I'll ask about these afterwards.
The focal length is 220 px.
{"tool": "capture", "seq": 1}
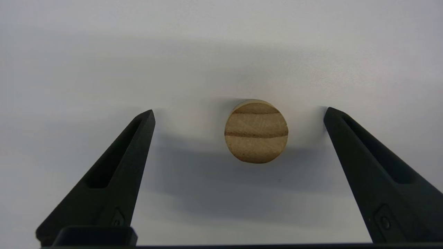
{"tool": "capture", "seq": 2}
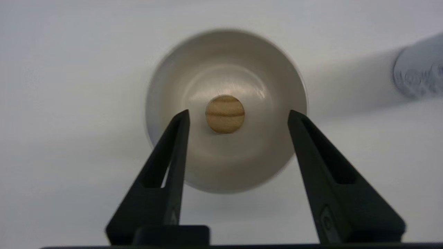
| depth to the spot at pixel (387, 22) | 21 centimetres |
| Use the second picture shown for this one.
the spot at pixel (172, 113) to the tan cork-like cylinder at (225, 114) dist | 5 centimetres |
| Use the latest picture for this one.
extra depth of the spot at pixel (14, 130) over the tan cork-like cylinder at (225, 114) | 3 centimetres |
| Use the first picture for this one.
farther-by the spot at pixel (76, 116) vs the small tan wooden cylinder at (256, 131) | 4 centimetres |
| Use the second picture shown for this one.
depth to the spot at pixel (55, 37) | 23 centimetres |
